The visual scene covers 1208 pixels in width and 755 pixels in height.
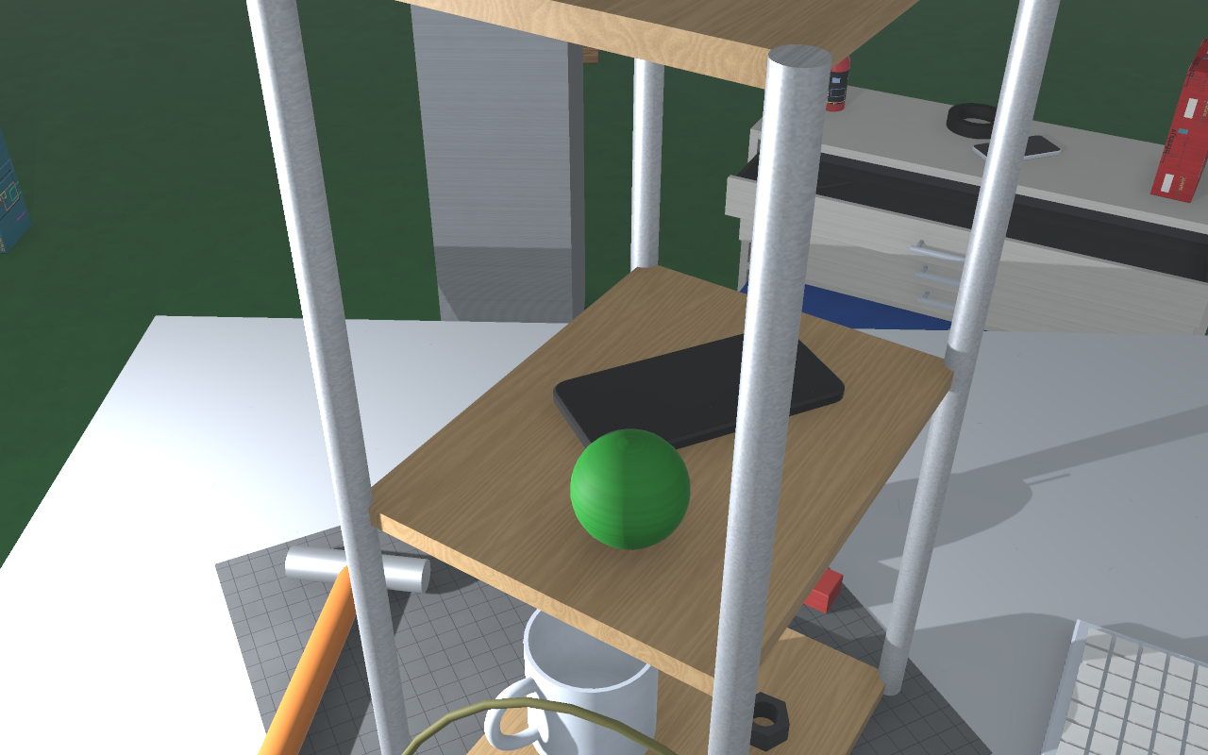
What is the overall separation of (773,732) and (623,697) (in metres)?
0.118

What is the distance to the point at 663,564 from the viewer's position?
0.557m

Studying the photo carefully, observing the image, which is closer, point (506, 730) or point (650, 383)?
point (650, 383)

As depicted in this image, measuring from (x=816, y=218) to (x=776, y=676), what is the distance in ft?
4.329

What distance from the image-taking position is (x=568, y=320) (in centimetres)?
212.0

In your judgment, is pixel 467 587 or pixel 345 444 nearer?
pixel 345 444

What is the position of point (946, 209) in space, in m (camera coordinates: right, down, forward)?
(0.623, -0.307, 2.149)

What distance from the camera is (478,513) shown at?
0.585m

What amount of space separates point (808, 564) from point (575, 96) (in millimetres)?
1618

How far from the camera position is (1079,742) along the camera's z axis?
2.628 ft

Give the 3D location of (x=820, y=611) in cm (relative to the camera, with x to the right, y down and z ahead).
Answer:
(16.8, 18.1, 91.6)

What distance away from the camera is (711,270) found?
8.986 feet

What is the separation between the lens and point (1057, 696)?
2.748ft

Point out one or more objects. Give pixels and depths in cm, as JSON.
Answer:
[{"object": "phone", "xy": [682, 394], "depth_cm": 65.1}, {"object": "nut", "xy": [773, 731], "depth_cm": 79.2}]

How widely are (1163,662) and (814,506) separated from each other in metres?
0.426

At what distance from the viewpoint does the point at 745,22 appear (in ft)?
1.171

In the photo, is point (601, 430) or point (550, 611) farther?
point (601, 430)

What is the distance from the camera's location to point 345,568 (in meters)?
0.920
